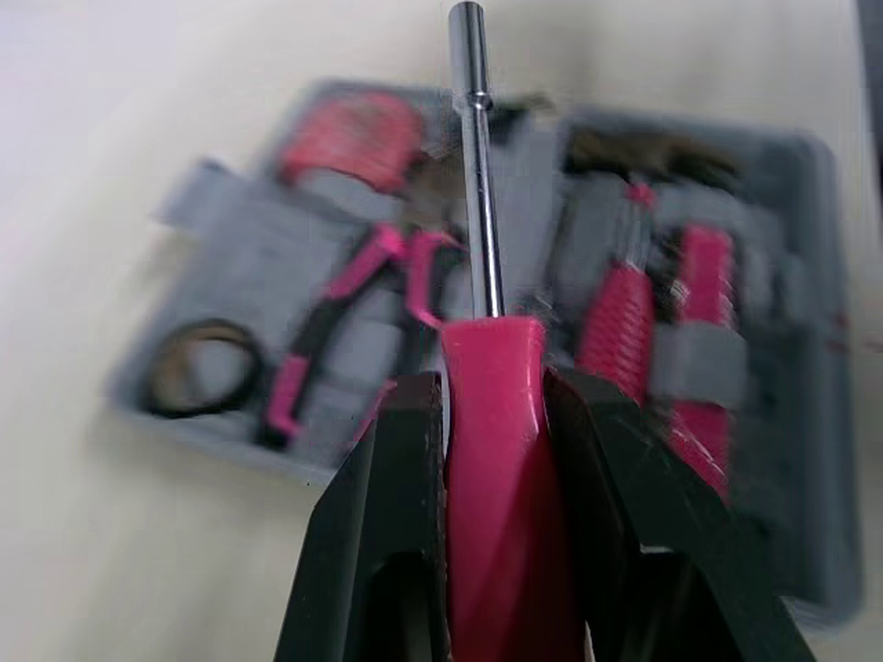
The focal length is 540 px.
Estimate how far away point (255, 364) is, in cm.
19.4
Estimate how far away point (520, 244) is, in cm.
21.5
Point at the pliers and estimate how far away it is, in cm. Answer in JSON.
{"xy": [415, 244], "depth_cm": 21.4}
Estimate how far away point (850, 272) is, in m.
0.212
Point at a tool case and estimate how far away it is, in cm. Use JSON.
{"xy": [271, 240], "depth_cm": 22.7}
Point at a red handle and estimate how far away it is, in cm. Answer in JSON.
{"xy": [614, 348], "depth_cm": 18.3}
